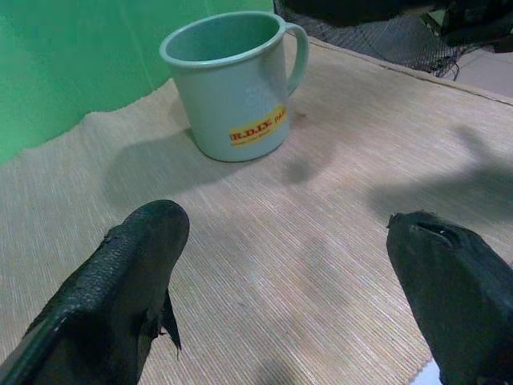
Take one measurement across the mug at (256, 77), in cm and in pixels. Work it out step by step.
Real size: about 9.9 cm
Opposite edges: (184, 106), (308, 57)
Size in the image = sqrt((308 - 184)^2 + (106 - 57)^2) = 133 px
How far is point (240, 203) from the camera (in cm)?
21.5
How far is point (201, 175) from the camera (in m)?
0.239
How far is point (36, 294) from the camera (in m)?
0.195
